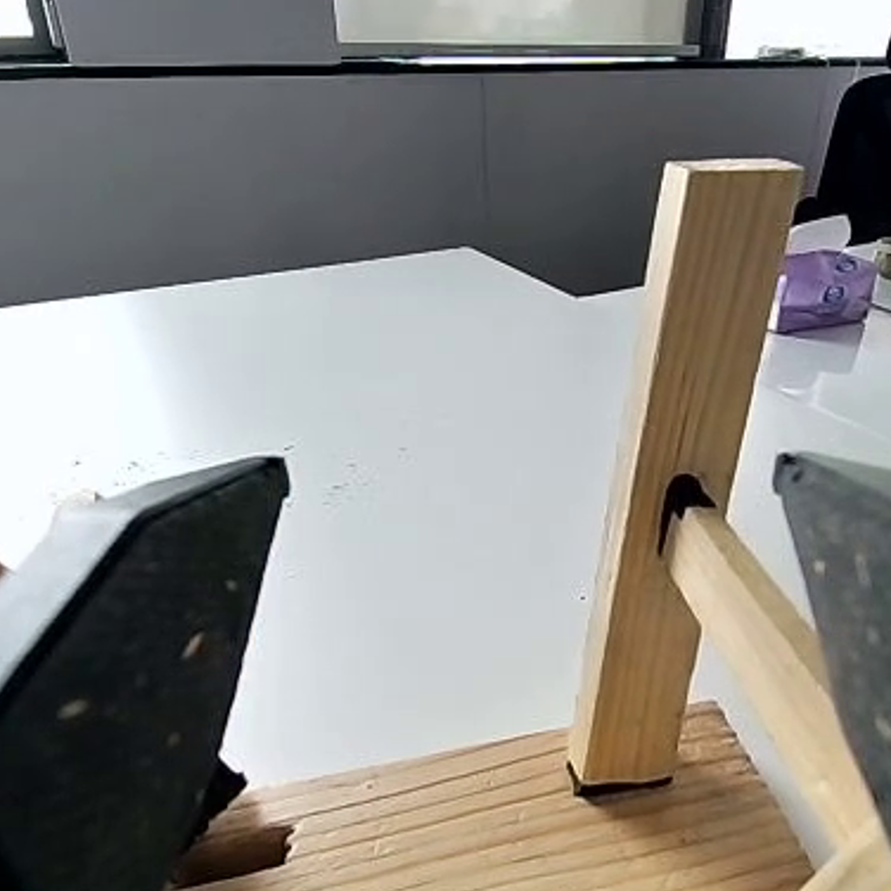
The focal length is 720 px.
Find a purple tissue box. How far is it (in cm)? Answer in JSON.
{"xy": [823, 285], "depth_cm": 71.5}
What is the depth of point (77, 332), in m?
0.705
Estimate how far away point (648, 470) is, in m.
0.186
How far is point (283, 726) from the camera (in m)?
0.311
